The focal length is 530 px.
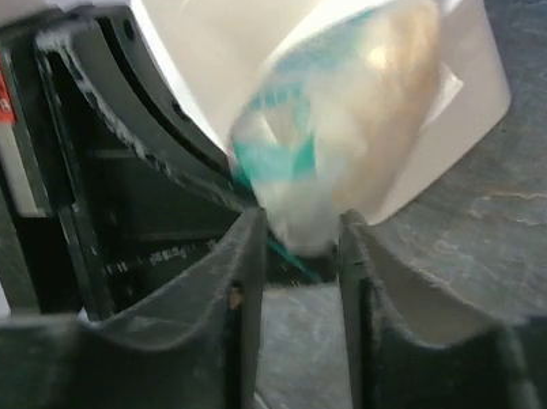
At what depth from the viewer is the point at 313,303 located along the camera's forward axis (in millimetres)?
492

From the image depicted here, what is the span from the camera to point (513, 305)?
392 millimetres

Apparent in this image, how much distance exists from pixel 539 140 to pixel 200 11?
368 mm

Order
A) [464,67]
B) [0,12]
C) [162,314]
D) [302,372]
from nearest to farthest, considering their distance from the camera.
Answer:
1. [162,314]
2. [0,12]
3. [464,67]
4. [302,372]

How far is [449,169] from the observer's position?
459 millimetres

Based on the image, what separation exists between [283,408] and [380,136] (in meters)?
0.371

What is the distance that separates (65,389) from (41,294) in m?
0.144

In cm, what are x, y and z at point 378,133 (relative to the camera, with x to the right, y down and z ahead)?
(3.2, -2.1, 15.9)

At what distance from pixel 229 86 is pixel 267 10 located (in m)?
0.101

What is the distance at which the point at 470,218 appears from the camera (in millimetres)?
434

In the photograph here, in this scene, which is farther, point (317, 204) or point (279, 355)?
point (279, 355)

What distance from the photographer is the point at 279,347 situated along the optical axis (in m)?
0.497

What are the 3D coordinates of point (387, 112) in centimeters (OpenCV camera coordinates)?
(3.5, -2.8, 16.0)

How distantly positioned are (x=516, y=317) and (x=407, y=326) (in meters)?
0.361

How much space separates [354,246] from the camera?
4.53 inches

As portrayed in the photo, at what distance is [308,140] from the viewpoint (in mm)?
156

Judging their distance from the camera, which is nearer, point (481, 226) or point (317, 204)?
point (317, 204)

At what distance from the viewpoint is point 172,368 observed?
4.9 centimetres

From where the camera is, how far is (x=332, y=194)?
15.9 centimetres

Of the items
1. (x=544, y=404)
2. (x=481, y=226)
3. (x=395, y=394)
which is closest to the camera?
(x=544, y=404)

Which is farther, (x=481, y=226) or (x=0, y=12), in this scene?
(x=481, y=226)

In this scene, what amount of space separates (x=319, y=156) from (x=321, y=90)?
0.067ft

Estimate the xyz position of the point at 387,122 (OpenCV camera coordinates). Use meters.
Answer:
(0.035, -0.025, 0.160)
